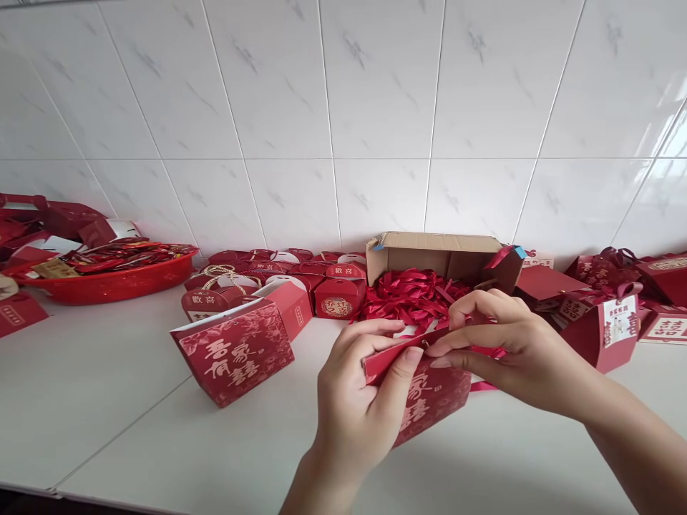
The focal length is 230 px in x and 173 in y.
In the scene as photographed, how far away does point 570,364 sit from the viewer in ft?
0.362

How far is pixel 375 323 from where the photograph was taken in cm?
19.0

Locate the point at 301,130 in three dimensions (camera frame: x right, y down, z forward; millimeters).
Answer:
(-100, -424, 603)

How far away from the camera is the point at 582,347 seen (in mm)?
287

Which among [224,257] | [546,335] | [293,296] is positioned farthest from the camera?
[224,257]

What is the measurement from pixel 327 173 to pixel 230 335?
1.778ft

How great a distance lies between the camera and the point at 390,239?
0.561 meters

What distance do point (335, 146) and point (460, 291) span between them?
587mm

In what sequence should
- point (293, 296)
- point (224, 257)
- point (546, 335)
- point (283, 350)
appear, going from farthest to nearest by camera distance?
point (224, 257)
point (293, 296)
point (283, 350)
point (546, 335)

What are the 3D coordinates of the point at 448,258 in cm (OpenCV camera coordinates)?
(31.8, 0.4, 64.4)

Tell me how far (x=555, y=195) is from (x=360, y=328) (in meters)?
0.664

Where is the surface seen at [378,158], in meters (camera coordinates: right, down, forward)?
(0.091, -0.337, 0.576)

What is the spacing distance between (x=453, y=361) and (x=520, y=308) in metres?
0.074

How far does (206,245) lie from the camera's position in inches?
35.81

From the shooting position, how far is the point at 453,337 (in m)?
0.153

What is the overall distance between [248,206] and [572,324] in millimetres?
881

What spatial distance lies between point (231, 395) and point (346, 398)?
0.921ft

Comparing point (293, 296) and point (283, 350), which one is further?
point (293, 296)

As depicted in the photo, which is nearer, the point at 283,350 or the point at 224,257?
the point at 283,350

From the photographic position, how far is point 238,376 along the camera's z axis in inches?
13.61

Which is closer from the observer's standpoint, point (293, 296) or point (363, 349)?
point (363, 349)

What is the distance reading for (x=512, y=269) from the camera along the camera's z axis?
484 millimetres

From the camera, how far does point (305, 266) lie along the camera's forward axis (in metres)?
0.618
